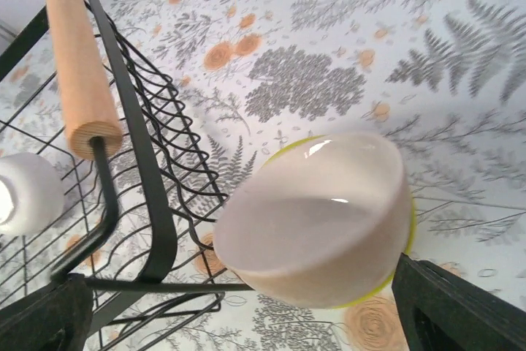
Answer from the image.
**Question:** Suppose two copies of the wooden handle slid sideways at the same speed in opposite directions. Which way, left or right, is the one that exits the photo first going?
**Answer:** Left

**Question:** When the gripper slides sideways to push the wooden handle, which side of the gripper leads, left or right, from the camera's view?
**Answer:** Left

